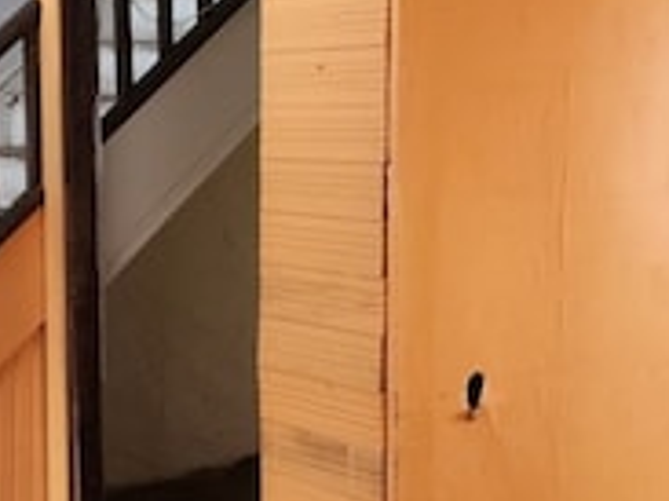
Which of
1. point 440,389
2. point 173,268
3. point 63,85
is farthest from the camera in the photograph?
point 173,268

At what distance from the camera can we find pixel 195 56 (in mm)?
4876

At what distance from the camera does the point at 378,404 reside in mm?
3427

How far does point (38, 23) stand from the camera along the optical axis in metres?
4.52

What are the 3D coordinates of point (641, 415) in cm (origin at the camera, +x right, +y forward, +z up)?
(76, 394, -41)

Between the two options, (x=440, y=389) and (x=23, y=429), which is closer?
(x=440, y=389)

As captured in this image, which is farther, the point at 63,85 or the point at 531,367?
the point at 63,85

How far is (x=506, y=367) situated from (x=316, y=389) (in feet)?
1.43

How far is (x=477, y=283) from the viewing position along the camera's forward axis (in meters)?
3.52

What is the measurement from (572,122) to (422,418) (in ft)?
2.61

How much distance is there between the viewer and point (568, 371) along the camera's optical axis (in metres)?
3.74

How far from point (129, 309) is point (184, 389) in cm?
44

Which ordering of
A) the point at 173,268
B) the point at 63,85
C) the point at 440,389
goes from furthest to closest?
the point at 173,268
the point at 63,85
the point at 440,389

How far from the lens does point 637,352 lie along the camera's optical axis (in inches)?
154

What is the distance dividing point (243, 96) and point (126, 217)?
1.95ft

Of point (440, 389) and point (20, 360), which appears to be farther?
point (20, 360)

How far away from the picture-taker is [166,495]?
6.18 metres

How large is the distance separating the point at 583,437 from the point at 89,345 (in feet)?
5.06

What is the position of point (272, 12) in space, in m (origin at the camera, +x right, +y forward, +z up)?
(-0.15, 3.62, 0.55)

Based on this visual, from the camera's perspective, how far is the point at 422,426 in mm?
3440

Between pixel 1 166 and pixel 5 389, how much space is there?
0.99 metres

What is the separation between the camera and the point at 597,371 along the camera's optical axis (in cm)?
381

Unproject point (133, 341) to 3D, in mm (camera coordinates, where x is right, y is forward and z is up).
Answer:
(-809, 6233, -367)
